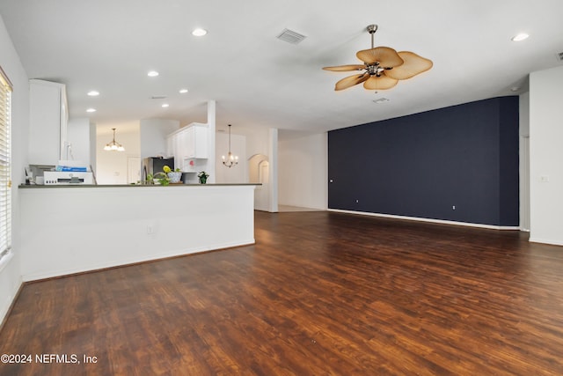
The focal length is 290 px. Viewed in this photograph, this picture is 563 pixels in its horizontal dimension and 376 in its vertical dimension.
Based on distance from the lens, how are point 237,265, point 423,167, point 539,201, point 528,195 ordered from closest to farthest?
point 237,265 → point 539,201 → point 528,195 → point 423,167

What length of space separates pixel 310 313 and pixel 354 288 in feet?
2.46

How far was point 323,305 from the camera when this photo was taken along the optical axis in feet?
8.26

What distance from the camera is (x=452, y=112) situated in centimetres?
714

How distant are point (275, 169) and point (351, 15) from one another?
712cm

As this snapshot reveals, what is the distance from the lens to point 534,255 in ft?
13.5

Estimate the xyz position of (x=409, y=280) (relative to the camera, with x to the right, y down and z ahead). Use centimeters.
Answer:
(139, 100, 314)

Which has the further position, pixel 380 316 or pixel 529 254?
pixel 529 254

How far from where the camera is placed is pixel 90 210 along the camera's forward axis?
3.55m

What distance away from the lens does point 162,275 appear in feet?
11.1

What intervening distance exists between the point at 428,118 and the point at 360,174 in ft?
8.64

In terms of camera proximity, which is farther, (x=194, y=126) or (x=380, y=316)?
(x=194, y=126)

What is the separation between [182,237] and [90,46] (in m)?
2.68

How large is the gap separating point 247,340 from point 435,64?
15.1ft

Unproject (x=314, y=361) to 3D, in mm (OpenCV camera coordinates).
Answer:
(197, 1035, 1729)

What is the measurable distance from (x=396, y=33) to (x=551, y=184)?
3.91m

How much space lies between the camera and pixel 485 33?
3.49 meters

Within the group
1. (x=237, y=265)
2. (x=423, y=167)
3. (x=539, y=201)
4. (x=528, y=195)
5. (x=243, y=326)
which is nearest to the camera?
(x=243, y=326)

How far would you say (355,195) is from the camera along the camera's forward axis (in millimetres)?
9594

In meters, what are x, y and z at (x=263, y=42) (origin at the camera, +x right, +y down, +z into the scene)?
(-0.22, -1.78, 3.56)

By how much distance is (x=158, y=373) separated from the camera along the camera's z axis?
162cm

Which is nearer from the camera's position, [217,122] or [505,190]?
[505,190]

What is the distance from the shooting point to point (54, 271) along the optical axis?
3.29m
